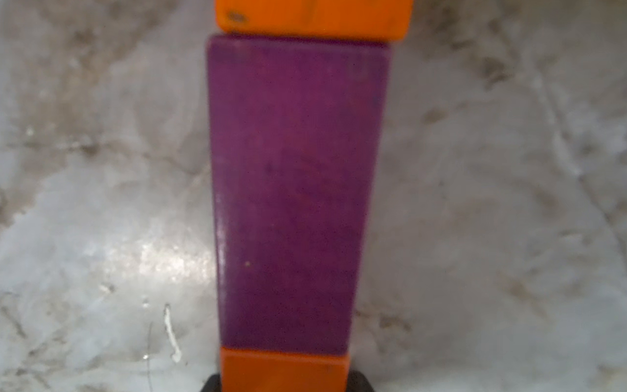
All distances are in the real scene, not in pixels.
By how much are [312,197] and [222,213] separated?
0.055ft

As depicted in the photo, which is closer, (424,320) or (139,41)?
(139,41)

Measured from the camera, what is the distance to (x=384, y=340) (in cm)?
8.9

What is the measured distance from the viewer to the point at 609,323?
0.289 ft

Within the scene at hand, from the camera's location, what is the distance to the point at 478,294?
8.4cm

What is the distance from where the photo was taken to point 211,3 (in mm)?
60

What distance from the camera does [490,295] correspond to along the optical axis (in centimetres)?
8.4

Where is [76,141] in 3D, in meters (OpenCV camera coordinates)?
(-0.052, -0.011, 0.068)

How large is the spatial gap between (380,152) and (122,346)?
8.6 centimetres

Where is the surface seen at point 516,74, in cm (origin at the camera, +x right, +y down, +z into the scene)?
(3.8, -2.1, 6.6)

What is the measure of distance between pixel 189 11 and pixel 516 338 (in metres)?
0.10

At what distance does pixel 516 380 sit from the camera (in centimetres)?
9.5

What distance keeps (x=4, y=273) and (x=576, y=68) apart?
137mm

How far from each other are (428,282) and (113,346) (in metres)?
0.09

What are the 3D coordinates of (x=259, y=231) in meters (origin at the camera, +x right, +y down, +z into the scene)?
(-0.010, 0.006, 0.061)

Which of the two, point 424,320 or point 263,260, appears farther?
point 424,320

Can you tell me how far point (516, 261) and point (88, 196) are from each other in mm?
101

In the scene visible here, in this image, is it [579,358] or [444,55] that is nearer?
[444,55]

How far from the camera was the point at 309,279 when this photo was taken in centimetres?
6.5

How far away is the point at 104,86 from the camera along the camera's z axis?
2.52 inches

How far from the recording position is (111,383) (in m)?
0.09
